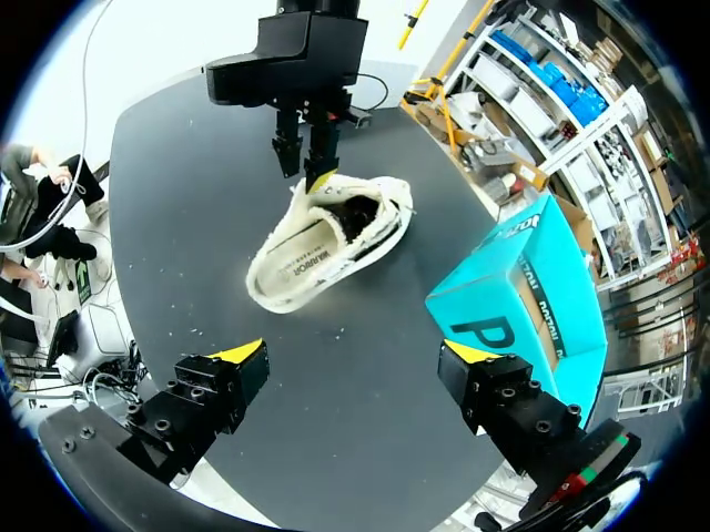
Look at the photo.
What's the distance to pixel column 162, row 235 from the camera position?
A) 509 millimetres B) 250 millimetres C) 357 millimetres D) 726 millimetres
B
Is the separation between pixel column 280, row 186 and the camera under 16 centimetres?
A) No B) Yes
A
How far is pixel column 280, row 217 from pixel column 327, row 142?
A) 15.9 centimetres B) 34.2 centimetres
A
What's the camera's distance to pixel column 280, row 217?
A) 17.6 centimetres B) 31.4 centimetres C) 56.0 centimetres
B
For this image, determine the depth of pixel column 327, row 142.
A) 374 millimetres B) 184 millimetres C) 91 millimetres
B
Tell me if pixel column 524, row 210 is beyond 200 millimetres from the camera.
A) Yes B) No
A
